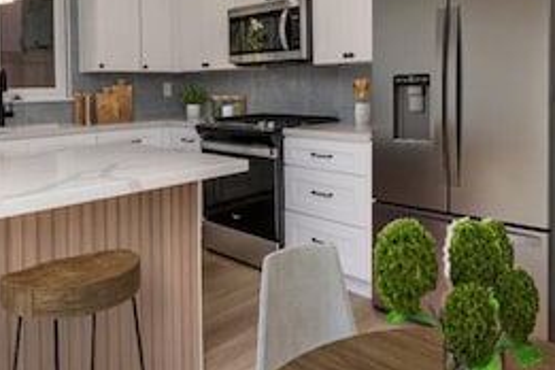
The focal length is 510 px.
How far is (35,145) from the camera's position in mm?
3599

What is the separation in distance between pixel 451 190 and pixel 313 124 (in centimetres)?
133

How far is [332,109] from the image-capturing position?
3.90 m

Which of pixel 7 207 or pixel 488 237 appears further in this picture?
pixel 7 207

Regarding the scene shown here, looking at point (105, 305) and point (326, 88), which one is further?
point (326, 88)

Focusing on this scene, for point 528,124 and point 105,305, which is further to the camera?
point 528,124

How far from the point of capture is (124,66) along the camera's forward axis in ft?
14.2

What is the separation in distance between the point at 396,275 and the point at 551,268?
1.87 m

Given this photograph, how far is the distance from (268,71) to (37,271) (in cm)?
301

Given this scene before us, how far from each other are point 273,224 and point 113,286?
76.7 inches

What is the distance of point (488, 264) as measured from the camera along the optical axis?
2.76 ft

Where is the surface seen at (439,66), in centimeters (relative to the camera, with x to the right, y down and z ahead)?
(80, -60, 242)

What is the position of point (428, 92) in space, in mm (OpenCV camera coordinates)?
(760, -484, 2502)

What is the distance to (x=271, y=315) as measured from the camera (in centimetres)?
150

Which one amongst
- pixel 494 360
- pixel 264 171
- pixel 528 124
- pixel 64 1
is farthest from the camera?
pixel 64 1

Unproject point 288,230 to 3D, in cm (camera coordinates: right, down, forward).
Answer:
(7, 25, 347)

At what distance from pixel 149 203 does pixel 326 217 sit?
1.43 m

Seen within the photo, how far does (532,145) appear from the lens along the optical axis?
2.25 m

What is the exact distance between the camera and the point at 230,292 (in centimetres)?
324

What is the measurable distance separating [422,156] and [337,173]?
26.2 inches

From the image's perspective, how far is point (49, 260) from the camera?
6.02ft

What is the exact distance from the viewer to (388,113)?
8.81 ft

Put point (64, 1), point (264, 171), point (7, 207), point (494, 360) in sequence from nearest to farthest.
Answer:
1. point (494, 360)
2. point (7, 207)
3. point (264, 171)
4. point (64, 1)
